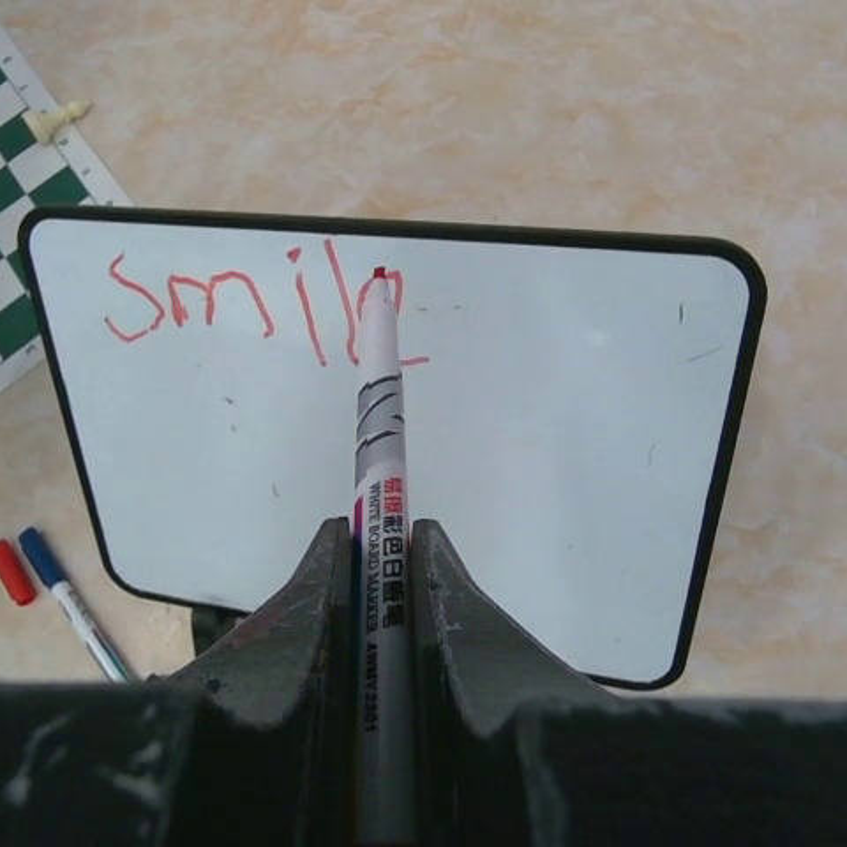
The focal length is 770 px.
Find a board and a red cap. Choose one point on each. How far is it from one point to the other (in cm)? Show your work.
Board: at (577, 334), depth ≈ 28.1 cm
Red cap: at (6, 560), depth ≈ 45.0 cm
Offset across the image ≈ 32.2 cm
Depth offset = 45.0 - 28.1 = 16.9 cm
Distance = √(offset across the image² + depth offset²) = √(32.2² + 16.9²) = 36.4 cm
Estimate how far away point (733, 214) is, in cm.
44.8
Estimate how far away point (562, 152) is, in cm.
48.3
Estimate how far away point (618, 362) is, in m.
0.282
